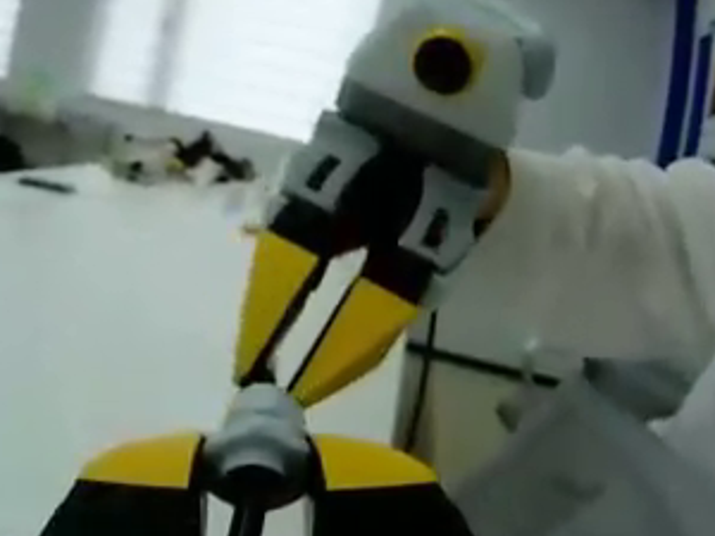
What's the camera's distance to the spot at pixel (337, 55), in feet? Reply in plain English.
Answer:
Estimated at 7.9 ft.
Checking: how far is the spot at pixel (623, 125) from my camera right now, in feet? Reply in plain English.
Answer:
The spot at pixel (623, 125) sits about 7.7 ft away.
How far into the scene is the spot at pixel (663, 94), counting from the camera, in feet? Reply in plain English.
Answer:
7.5 ft, roughly.
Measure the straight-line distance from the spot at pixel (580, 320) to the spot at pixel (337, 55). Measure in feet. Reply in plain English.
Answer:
roughly 7.8 ft
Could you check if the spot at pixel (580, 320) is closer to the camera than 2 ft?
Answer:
yes
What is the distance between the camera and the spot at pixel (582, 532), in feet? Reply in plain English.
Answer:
0.9 ft, roughly.
